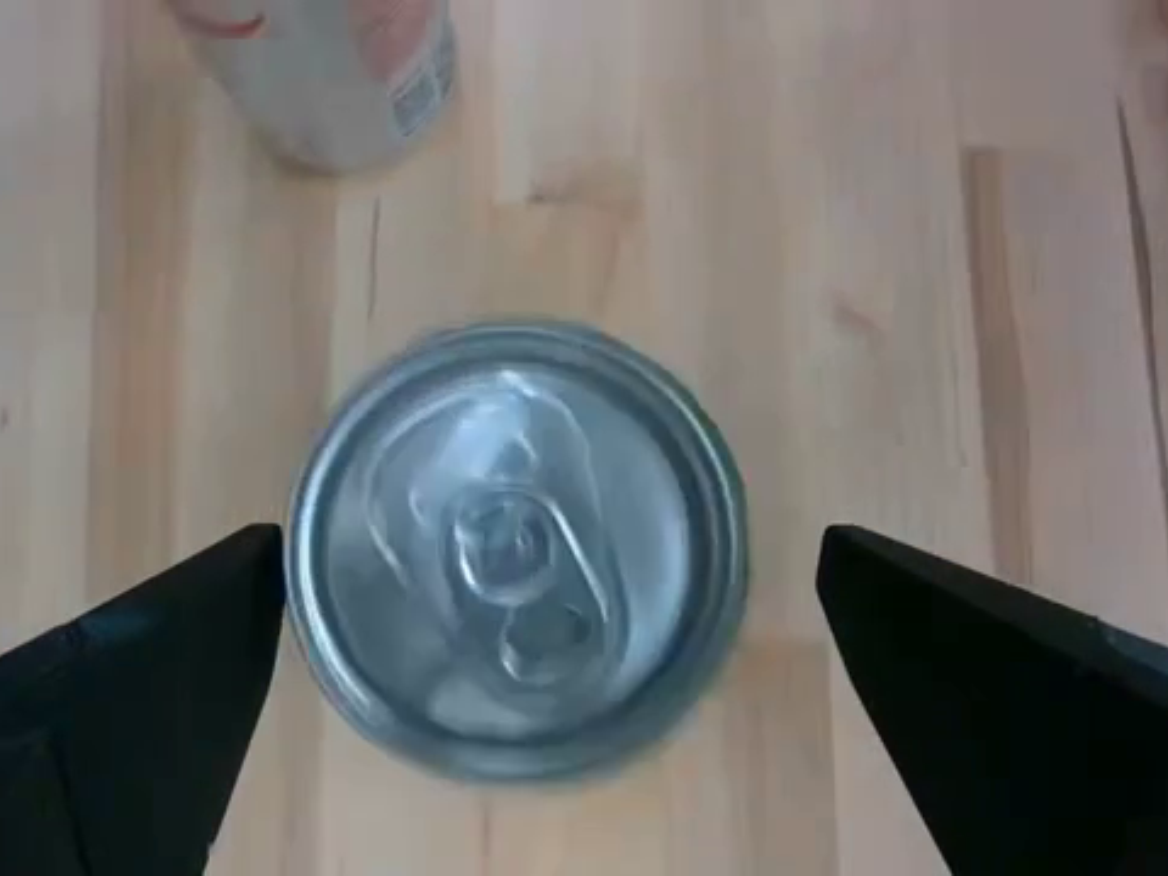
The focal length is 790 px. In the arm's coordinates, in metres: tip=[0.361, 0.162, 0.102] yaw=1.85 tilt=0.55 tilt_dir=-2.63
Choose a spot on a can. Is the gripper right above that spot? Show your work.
Can: pixel (517, 521)
Where the gripper would land: (575, 565)
Offset right in the picture ≈ -0.007 m
Offset up in the picture ≈ 0.005 m
Picture right, in the arm's axes = (cos(yaw), sin(yaw)) = (cos(1.85), sin(1.85)) = (-0.276, 0.961)
Picture up, in the arm's axes = (-sin(yaw), cos(yaw)) = (-0.961, -0.276)
Move = offset right · picture right + offset up · picture up = -0.007 · (-0.276, 0.961) + 0.005 · (-0.961, -0.276) = (-0.003, -0.008) m
New position = tip + move = (0.361, 0.162) + (-0.003, -0.008) = (0.358, 0.154) m
Distance to move = √((-0.003)² + (-0.008)²) = 0.009 m
Lined up (within 0.02 m)? 0.009 < 0.02, so yes
